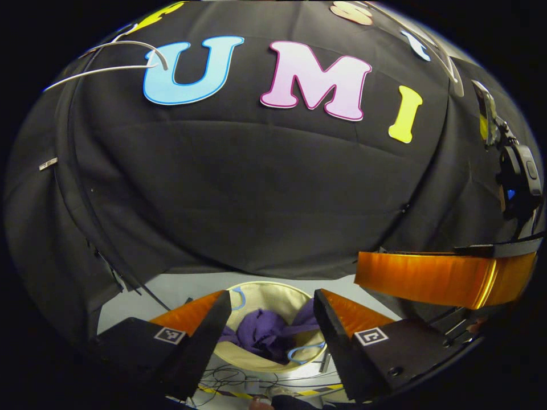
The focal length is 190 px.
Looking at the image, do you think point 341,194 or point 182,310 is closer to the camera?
point 182,310

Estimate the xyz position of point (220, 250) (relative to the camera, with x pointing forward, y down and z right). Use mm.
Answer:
(795, 240, -245)

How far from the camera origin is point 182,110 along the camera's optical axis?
413 millimetres

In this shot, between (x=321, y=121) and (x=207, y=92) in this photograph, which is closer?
(x=207, y=92)

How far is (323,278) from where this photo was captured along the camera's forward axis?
924 millimetres

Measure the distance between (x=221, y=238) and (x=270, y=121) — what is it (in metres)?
0.556

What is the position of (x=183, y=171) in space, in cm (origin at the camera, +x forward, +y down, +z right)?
(53.3, -12.7, -29.4)

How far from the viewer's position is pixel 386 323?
0.075 m

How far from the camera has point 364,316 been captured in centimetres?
9.0

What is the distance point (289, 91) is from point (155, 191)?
579 millimetres

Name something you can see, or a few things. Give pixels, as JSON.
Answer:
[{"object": "laundry hamper", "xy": [257, 296]}, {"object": "purple clothes", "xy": [265, 336]}]

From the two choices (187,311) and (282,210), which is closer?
(187,311)

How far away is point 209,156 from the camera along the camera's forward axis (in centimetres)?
52.0

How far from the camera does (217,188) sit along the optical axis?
59.3 cm

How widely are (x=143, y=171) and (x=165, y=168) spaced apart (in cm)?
8.9

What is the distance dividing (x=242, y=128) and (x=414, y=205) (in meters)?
0.900

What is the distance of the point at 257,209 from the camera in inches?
26.20

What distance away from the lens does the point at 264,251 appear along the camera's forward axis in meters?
0.820
